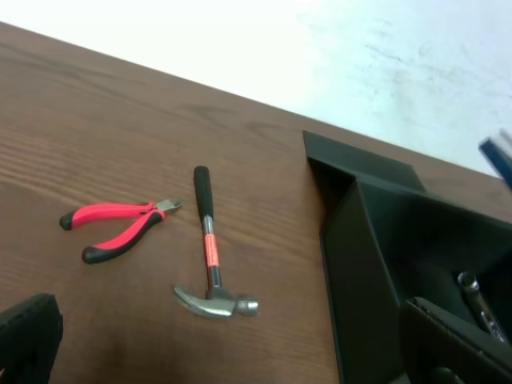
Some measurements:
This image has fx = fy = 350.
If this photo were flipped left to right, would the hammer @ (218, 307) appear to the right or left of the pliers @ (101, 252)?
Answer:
Left
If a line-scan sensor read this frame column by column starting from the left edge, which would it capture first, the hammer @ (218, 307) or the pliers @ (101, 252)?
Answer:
The pliers
